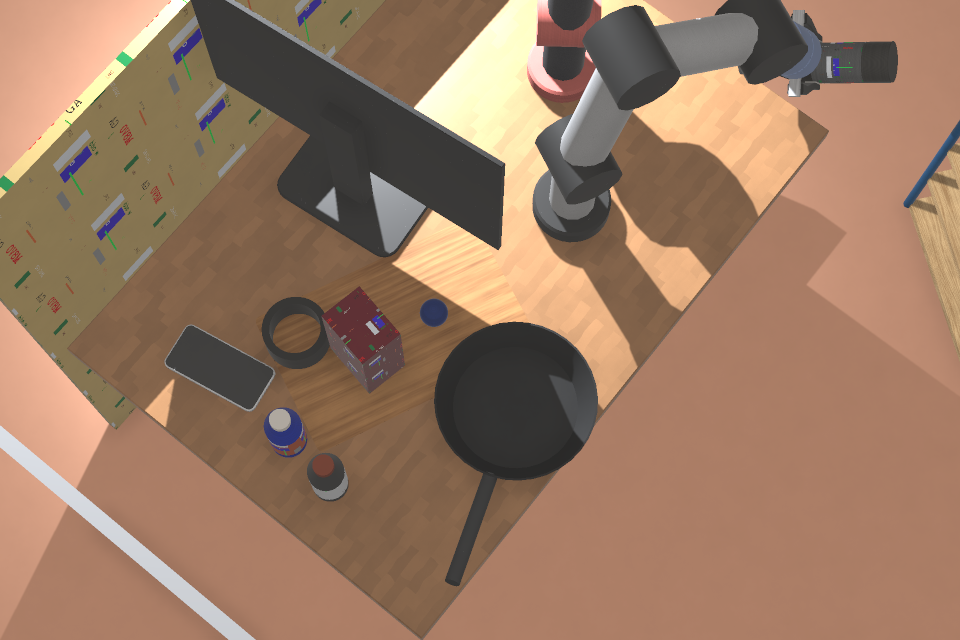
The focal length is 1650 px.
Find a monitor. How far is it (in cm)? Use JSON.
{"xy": [359, 136], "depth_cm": 231.4}
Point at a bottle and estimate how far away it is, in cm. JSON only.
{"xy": [285, 432], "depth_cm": 232.8}
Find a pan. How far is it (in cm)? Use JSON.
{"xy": [512, 411], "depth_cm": 244.5}
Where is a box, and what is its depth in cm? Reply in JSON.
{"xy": [364, 339], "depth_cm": 231.0}
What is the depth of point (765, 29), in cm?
216.6
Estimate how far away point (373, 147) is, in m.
2.357
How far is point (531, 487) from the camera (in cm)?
241.6
